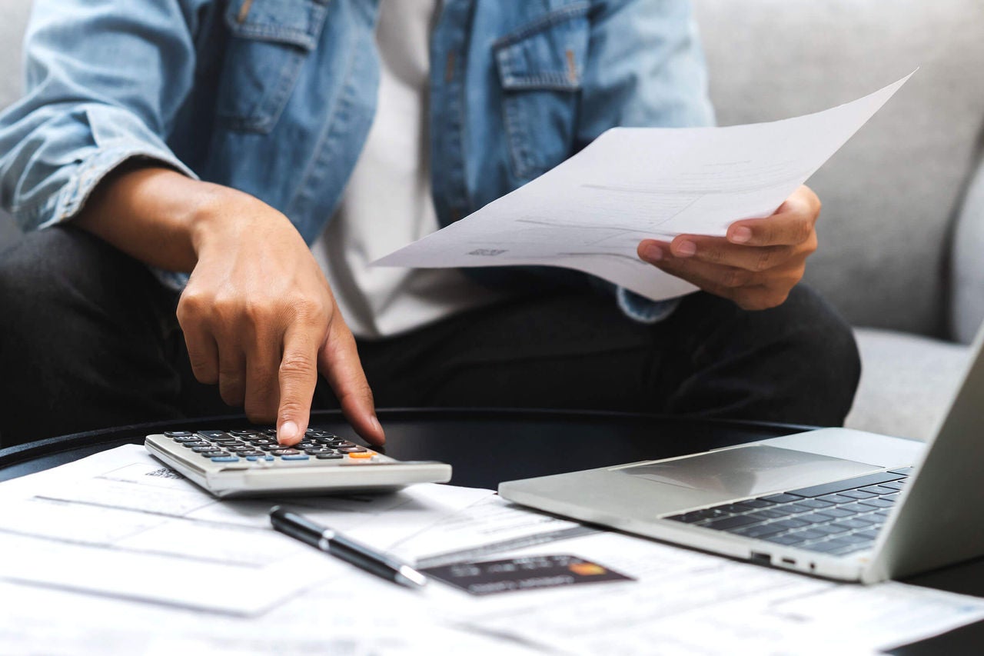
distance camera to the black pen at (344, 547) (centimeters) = 57
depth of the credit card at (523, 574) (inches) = 22
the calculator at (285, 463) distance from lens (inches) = 26
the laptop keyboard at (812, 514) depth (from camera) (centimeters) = 64
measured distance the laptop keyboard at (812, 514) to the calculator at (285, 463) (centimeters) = 26
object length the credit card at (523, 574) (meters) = 0.09
